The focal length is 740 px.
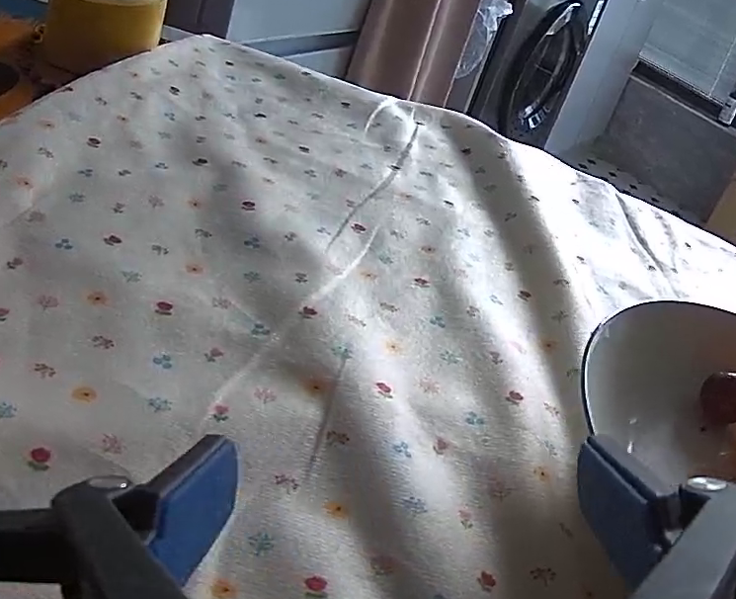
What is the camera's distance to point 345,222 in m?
0.360

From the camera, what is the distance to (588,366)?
0.256 meters

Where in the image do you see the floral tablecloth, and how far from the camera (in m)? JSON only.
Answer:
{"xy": [182, 247], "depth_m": 0.306}

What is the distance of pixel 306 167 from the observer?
1.300 ft

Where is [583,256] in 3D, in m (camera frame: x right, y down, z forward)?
(0.124, -0.024, 0.412)

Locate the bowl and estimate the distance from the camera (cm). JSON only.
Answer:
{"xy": [626, 346], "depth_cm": 29.1}

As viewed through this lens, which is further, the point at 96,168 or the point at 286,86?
the point at 286,86

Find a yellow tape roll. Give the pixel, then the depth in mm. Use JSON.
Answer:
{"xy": [108, 20], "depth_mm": 408}

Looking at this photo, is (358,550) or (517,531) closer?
(358,550)

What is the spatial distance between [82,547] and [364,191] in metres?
0.329

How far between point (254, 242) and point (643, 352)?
6.91 inches

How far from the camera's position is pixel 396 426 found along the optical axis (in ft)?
0.832

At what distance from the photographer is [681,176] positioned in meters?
2.604

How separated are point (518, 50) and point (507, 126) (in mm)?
239

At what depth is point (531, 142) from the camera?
6.876 ft

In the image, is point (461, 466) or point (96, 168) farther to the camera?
point (96, 168)

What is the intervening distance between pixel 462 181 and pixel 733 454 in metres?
0.235

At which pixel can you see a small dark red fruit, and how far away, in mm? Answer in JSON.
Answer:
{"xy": [727, 395], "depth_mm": 299}

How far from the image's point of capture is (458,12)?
125.1cm

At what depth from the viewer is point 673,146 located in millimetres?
2595

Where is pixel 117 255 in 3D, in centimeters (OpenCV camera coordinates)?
(-10.1, -1.7, 28.5)
